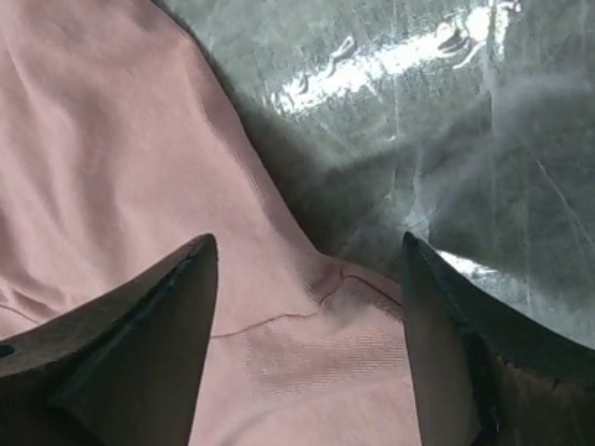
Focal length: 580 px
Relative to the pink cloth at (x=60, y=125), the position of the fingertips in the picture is lower.
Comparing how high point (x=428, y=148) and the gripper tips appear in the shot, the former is higher.
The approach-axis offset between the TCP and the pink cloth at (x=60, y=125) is 0.058 m.
